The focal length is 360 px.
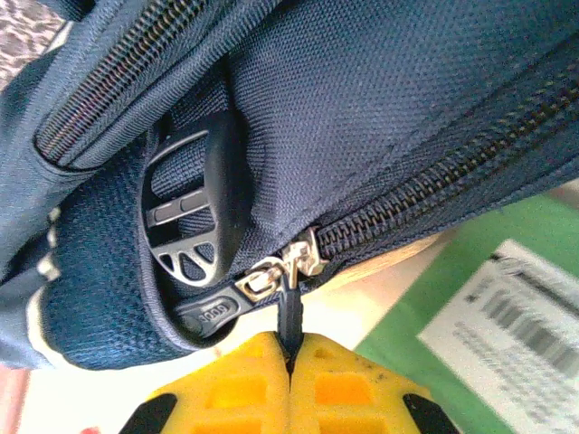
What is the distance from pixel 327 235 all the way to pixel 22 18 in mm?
634

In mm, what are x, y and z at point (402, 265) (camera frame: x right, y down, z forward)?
(43, 17, 137)

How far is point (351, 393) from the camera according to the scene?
71 millimetres

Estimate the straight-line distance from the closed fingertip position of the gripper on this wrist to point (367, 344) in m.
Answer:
0.039

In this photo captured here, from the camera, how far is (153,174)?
9.3cm

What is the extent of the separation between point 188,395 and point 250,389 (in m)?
0.013

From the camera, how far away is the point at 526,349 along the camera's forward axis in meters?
0.096

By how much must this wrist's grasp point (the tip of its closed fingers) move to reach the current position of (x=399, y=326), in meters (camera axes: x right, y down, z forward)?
(0.036, 0.000, 0.024)

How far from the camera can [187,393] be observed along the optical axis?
64 mm

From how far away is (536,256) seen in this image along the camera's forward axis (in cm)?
10.2

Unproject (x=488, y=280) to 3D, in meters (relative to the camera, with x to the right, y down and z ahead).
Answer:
(0.060, 0.018, 0.107)

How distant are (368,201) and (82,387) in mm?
247

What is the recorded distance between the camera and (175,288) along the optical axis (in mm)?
99

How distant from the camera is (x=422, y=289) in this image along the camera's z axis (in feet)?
0.386

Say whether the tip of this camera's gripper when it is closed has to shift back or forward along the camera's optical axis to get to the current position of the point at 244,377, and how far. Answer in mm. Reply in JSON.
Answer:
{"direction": "back", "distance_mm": 22}

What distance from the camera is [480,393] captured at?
98 millimetres

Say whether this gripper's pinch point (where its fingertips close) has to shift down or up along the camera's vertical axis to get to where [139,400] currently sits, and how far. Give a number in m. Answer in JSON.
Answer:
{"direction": "down", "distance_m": 0.065}

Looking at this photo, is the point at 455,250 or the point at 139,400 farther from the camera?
the point at 139,400

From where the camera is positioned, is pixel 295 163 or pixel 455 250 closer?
pixel 295 163

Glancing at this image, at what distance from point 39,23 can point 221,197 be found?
0.618m

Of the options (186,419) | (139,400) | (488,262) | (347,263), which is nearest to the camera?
(186,419)

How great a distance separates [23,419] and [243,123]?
30.8 cm

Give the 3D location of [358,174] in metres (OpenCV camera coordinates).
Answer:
(0.014, -0.009, 0.070)

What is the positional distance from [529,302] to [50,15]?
0.672 m

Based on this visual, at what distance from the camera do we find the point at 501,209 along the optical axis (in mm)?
113

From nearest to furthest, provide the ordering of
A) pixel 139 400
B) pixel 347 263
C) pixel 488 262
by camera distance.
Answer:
pixel 347 263 → pixel 488 262 → pixel 139 400

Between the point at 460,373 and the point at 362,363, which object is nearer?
the point at 362,363
